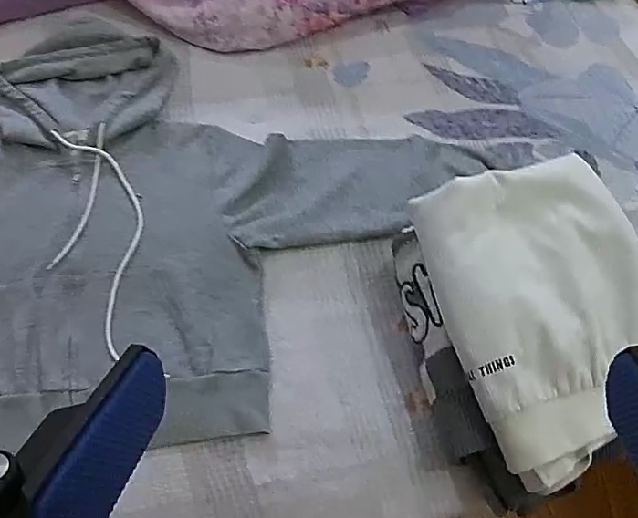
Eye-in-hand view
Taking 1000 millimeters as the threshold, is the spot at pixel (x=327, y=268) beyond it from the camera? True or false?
False
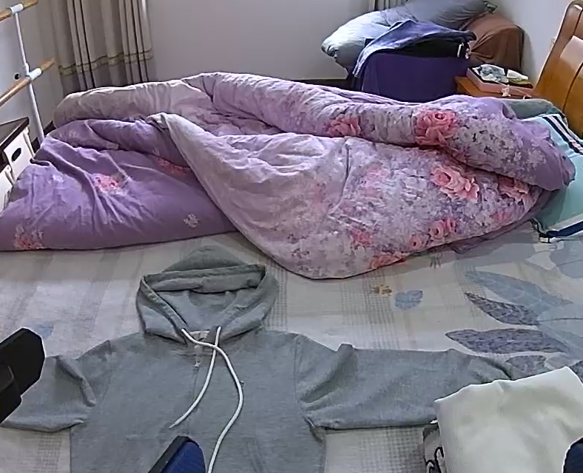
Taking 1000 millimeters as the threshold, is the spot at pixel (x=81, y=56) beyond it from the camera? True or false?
True
